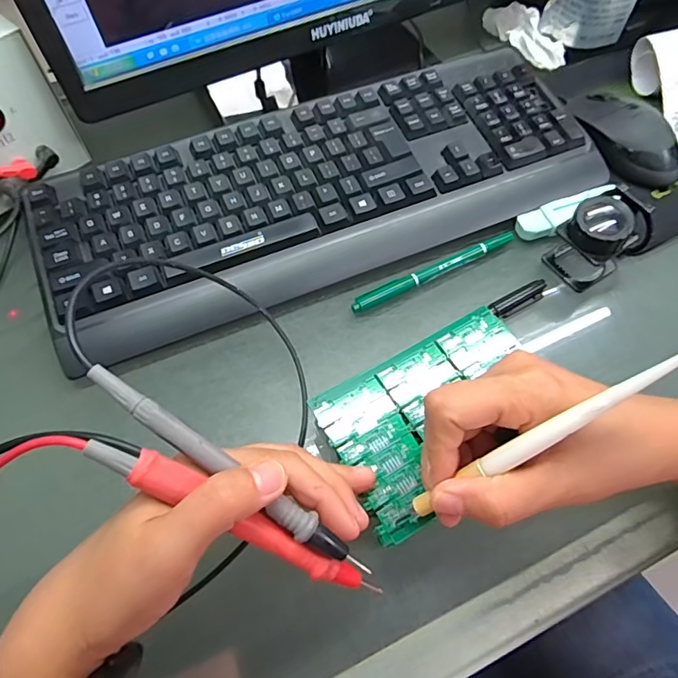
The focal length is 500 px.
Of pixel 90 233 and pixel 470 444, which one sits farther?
pixel 90 233

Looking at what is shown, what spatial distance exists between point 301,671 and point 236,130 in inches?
14.67

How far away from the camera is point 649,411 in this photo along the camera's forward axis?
0.224 meters

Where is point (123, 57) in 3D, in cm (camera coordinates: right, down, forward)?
(-15.5, -20.3, 35.8)

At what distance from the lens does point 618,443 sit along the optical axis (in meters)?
0.220

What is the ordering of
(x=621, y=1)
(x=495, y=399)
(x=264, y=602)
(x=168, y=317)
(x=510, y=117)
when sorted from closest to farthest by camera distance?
(x=495, y=399) → (x=264, y=602) → (x=168, y=317) → (x=510, y=117) → (x=621, y=1)

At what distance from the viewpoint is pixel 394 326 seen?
0.356m

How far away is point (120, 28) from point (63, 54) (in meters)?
0.341

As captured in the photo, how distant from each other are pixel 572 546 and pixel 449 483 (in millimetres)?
123

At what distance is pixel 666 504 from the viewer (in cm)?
29.8

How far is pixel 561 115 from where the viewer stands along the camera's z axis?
41.7 cm

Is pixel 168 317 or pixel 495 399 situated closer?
pixel 495 399

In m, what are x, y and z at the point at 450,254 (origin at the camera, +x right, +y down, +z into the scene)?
(0.085, -0.064, 0.377)

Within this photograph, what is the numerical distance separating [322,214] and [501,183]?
0.147m

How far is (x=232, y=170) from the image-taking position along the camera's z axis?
0.379 m

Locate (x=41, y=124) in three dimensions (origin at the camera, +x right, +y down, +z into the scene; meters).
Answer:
(-0.227, -0.163, 0.380)

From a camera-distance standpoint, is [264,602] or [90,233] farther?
[90,233]

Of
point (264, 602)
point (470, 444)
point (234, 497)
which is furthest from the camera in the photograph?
point (264, 602)

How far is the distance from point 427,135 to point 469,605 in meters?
0.340

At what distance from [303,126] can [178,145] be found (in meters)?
0.100

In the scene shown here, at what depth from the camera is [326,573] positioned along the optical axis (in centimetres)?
21.5

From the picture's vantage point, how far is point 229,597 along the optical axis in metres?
0.288

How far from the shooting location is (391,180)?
0.382m
